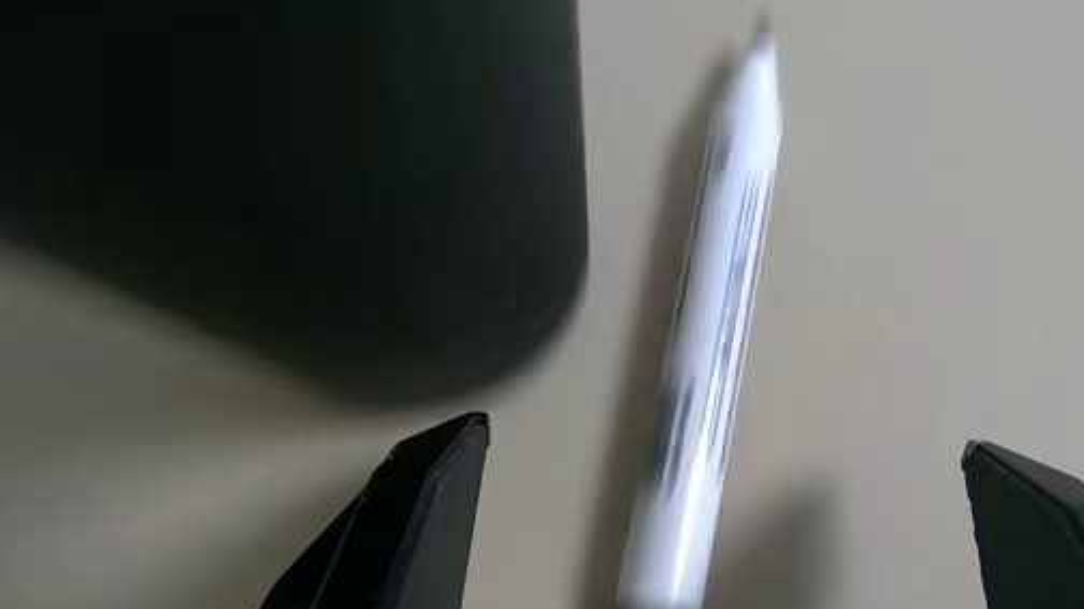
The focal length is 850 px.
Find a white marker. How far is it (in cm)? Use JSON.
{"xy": [680, 496], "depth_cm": 14.9}
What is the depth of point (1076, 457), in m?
0.15
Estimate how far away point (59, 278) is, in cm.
16.6
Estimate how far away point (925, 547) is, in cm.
15.3
